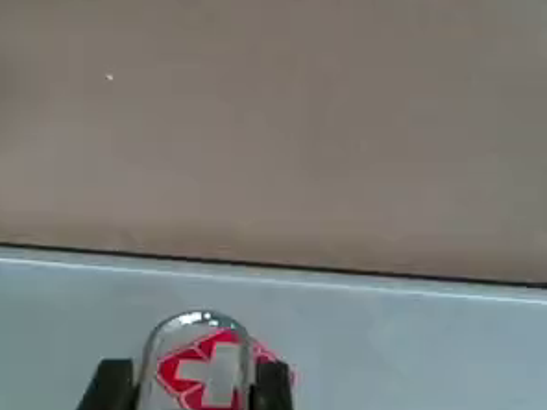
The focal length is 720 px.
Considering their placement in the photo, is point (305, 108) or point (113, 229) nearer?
point (305, 108)

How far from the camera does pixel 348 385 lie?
18.8cm

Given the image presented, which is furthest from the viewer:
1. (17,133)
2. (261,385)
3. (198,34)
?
(17,133)

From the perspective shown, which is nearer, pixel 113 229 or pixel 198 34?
pixel 198 34

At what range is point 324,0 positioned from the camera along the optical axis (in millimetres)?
190

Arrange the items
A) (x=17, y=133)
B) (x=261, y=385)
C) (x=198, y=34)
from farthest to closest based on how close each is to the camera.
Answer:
(x=17, y=133), (x=198, y=34), (x=261, y=385)

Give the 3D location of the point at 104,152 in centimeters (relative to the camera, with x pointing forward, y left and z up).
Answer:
(21.8, 5.2, 1.6)

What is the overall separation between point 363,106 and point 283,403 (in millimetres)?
100

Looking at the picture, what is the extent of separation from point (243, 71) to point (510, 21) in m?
0.073

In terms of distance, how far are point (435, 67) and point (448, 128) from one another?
1.9cm

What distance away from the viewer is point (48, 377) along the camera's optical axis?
183mm

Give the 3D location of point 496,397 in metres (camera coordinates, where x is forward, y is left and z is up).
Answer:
(0.187, -0.056, -0.049)

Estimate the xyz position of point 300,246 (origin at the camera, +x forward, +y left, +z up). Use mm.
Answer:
(231, -8, -13)

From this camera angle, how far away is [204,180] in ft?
0.723

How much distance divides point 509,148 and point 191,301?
0.336ft

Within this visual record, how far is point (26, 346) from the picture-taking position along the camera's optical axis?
19.3cm

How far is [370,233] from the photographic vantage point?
22.6cm

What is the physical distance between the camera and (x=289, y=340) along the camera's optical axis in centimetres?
20.1

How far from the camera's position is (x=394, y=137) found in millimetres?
209

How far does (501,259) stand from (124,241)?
0.393ft

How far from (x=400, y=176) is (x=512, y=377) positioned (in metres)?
0.063

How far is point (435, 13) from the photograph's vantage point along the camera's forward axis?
0.190 meters
